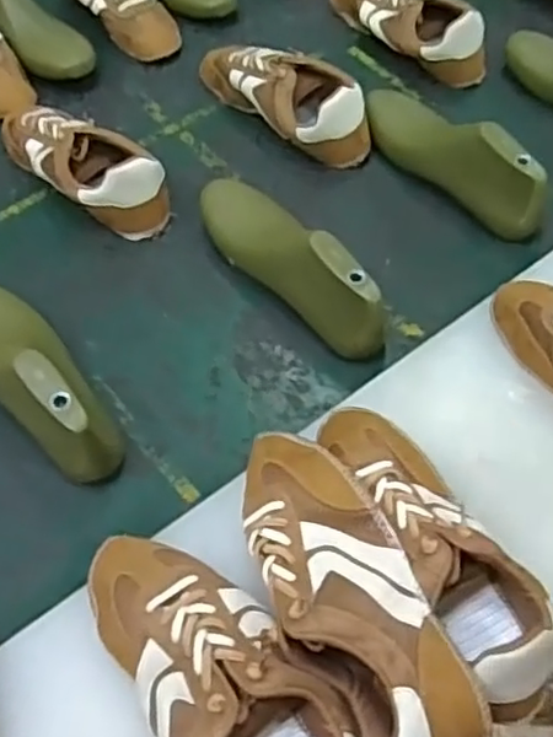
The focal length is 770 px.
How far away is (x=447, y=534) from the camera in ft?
1.629

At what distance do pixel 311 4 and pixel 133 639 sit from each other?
0.884 m

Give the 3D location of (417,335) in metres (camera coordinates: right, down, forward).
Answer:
(0.135, -0.031, 0.732)

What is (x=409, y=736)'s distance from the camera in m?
0.422

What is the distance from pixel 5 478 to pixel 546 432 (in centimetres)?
45.3

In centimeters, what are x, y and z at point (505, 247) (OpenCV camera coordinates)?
(23.9, -12.6, 79.7)

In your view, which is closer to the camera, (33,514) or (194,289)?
(33,514)

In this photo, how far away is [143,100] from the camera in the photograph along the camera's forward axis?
942 mm

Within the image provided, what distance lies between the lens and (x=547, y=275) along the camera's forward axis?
740 millimetres

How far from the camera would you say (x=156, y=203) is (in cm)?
79.8

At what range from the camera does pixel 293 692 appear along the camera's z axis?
457 millimetres

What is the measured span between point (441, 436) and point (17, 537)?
358mm

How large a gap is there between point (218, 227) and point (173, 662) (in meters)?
0.435

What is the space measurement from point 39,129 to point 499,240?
502 millimetres

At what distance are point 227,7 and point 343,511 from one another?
765mm

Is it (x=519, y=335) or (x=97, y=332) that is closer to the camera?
(x=519, y=335)

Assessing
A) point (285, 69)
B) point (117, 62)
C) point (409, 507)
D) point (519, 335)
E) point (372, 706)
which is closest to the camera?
point (372, 706)

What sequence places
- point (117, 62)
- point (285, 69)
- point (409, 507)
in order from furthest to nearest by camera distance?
point (117, 62)
point (285, 69)
point (409, 507)

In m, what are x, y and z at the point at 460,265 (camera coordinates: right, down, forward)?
(0.191, -0.107, 0.797)

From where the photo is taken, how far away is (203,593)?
1.671 ft

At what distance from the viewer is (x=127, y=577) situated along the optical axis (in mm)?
518

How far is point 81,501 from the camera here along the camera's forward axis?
0.647 metres

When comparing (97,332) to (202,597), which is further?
(97,332)
